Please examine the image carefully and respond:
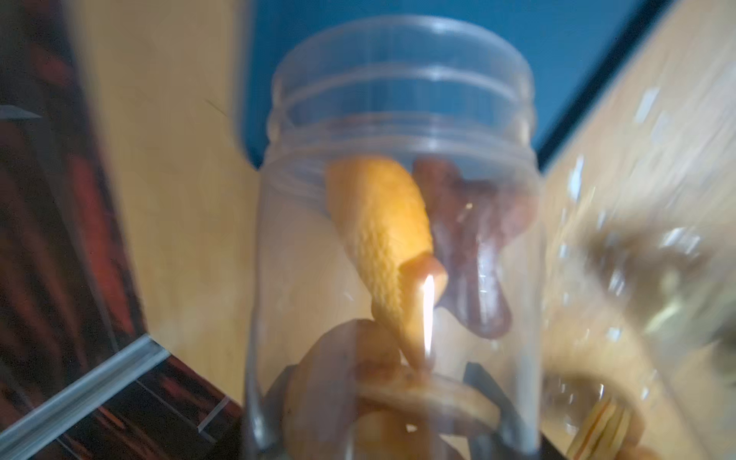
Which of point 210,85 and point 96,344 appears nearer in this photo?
point 210,85

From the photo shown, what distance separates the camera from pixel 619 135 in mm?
141

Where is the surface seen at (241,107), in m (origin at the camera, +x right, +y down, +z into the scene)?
(-0.114, -0.098, 0.216)

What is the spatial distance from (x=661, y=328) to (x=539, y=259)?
0.285 feet

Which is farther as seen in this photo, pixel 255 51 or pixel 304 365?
pixel 255 51

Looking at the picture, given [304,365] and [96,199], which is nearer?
[304,365]

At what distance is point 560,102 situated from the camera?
0.142 m

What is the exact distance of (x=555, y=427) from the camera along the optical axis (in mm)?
227

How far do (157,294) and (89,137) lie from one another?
0.216 m

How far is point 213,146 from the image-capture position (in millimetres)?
246

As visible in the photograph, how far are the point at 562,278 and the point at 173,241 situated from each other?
1.373 ft

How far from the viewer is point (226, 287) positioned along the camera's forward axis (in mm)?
324

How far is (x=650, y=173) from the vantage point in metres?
0.143

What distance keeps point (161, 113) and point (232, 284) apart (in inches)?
7.30

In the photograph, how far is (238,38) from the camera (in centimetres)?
19.7

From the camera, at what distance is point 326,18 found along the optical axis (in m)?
0.169

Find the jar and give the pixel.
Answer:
[397, 190]

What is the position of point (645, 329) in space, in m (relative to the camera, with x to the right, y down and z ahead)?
(0.181, 0.061, 0.173)
